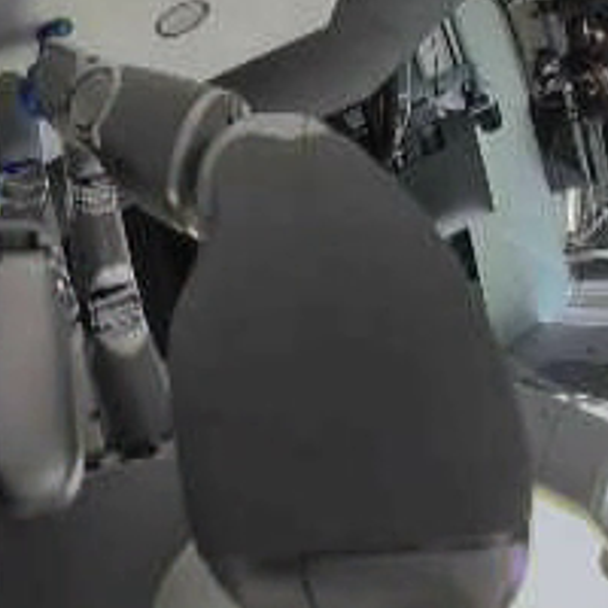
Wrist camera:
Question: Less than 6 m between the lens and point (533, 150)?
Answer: yes

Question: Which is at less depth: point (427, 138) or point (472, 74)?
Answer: point (472, 74)

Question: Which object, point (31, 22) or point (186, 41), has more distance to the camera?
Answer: point (186, 41)

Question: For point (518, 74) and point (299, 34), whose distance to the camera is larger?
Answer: point (518, 74)

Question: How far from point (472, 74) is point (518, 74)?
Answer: ~1.87 m

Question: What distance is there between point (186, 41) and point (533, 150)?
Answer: ~3.44 m

